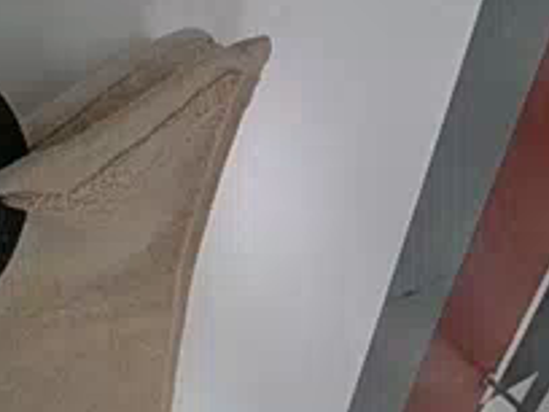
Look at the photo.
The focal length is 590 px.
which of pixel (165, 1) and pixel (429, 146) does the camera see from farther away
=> pixel (429, 146)
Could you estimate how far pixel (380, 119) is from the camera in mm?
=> 405 mm
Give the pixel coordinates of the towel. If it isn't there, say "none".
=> (60, 364)
